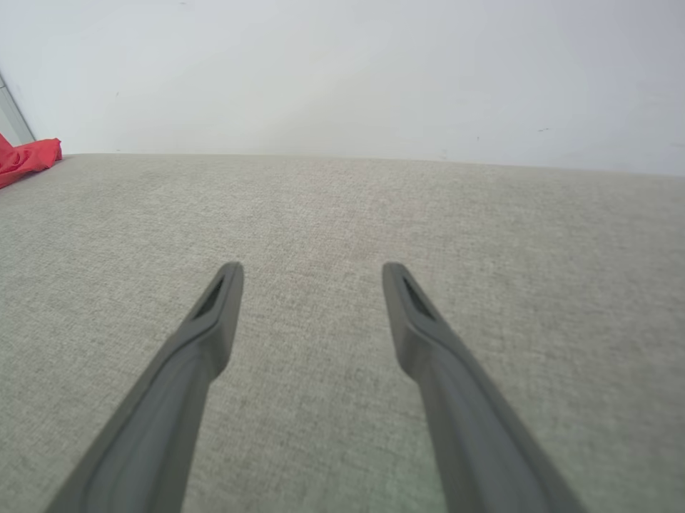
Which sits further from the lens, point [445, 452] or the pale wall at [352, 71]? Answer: pale wall at [352, 71]
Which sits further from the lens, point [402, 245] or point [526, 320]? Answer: point [402, 245]
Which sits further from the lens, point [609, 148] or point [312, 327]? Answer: point [609, 148]
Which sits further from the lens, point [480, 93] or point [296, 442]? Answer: point [480, 93]
